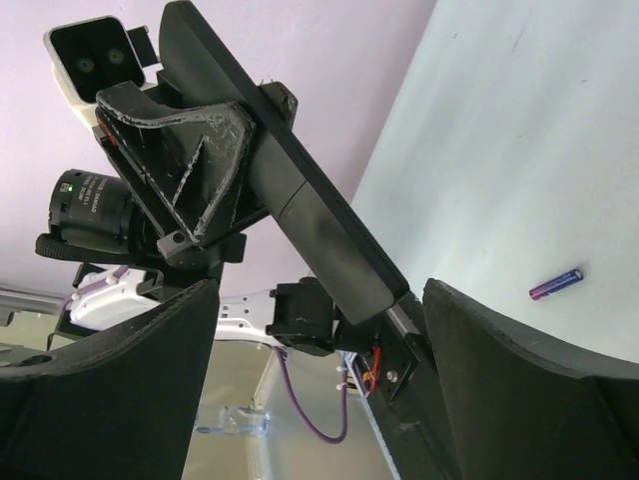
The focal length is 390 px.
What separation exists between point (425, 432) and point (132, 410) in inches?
15.73

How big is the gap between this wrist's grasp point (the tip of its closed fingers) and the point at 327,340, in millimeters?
328

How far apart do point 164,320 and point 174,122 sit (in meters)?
0.107

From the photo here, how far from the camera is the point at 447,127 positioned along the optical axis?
520 millimetres

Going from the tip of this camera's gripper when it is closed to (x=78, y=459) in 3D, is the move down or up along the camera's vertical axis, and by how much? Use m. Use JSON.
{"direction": "down", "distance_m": 0.021}

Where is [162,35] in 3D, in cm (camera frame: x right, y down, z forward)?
(-7.0, -9.0, 16.7)

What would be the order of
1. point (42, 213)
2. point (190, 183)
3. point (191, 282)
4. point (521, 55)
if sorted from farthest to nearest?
point (42, 213), point (521, 55), point (191, 282), point (190, 183)

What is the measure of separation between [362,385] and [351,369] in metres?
0.041

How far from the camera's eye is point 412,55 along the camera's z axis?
0.697m

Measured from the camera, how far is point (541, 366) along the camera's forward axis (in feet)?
0.224

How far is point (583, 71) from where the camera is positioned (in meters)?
0.350

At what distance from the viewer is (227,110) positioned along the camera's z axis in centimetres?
14.6

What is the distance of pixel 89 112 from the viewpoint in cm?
23.6

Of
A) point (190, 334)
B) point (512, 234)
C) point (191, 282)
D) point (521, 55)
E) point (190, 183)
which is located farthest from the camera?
point (521, 55)

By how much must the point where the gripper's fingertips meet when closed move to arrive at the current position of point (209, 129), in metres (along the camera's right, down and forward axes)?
(-0.046, -0.063, 0.011)

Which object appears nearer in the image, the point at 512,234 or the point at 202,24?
the point at 202,24

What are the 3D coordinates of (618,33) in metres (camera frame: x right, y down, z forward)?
(0.250, -0.177, 0.328)

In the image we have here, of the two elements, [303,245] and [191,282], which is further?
[191,282]

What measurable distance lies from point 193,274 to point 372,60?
0.535m

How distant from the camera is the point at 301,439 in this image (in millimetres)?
689

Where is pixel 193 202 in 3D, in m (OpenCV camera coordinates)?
(-0.067, -0.020, 0.199)

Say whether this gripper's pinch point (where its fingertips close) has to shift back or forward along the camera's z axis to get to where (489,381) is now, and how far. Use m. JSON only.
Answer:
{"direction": "back", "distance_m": 0.059}

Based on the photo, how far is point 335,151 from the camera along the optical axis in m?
0.746

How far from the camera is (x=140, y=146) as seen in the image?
208 mm

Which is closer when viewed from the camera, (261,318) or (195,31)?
(195,31)

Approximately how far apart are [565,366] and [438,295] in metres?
0.064

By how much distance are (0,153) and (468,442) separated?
2.574 ft
